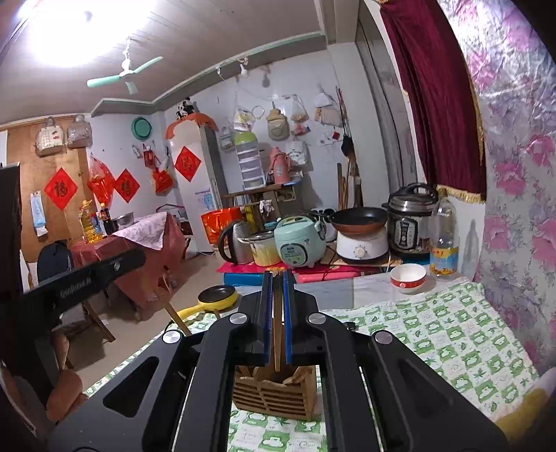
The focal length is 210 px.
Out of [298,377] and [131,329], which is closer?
[298,377]

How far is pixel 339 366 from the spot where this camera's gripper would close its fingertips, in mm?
80

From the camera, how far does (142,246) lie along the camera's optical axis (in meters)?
1.478

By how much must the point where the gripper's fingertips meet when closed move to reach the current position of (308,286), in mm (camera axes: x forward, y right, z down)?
(644, 112, 203)

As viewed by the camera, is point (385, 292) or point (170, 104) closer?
point (385, 292)

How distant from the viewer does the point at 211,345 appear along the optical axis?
0.060 metres

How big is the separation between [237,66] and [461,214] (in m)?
2.478

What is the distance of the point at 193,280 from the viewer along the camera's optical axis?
206.4cm

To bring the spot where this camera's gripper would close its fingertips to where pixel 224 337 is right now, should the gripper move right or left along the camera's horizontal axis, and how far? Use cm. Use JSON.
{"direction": "left", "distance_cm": 2.0}

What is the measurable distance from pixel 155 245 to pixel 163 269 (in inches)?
12.38

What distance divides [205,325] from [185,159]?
2260 mm

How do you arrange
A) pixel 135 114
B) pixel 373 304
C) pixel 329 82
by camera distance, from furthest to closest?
pixel 135 114 → pixel 329 82 → pixel 373 304

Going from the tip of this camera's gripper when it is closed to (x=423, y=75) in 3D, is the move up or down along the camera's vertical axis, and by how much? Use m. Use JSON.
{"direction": "up", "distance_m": 0.661}

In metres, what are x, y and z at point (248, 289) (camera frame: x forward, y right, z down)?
(0.848, -0.125, 0.275)

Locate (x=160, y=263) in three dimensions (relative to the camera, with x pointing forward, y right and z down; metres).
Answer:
(1.671, -1.056, 0.357)

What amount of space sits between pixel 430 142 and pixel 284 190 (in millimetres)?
1565

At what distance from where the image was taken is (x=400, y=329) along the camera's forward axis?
1.336 ft

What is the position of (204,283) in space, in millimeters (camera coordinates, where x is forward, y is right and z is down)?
(1934, -717, 593)

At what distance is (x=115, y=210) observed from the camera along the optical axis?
2040mm

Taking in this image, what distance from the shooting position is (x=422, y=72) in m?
0.579

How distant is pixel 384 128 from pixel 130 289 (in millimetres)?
2731

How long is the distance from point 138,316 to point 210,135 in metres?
2.149

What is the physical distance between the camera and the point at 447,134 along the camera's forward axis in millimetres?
575

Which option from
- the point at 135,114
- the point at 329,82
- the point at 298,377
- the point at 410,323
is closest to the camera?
the point at 298,377

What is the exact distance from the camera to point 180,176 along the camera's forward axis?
2448 millimetres

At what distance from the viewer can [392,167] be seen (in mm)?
1919

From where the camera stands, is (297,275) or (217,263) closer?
(297,275)
